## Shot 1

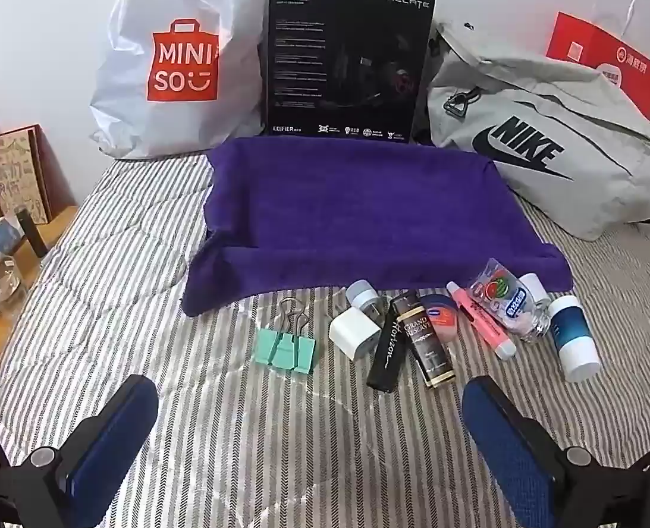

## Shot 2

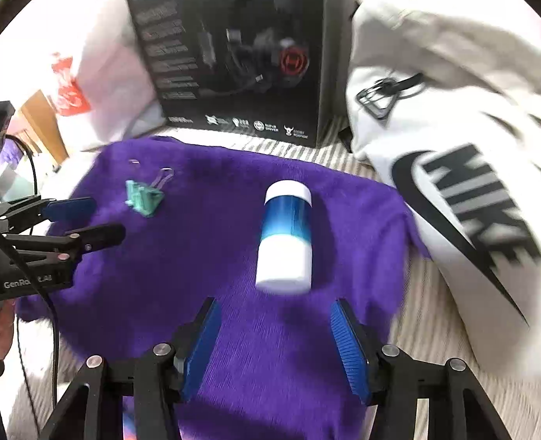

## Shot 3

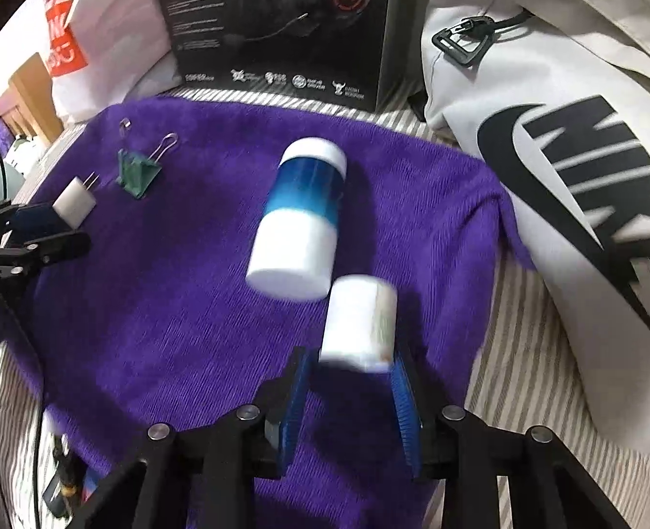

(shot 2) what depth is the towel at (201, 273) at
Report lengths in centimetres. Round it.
Roughly 18 cm from the viewpoint.
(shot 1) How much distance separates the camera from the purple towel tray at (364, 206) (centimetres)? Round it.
40 cm from the camera.
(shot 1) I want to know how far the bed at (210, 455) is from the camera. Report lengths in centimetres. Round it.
Maybe 21 cm.
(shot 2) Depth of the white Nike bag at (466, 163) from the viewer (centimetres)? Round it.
That's 10 cm.
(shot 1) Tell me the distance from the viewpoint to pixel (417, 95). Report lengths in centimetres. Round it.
Approximately 47 cm.
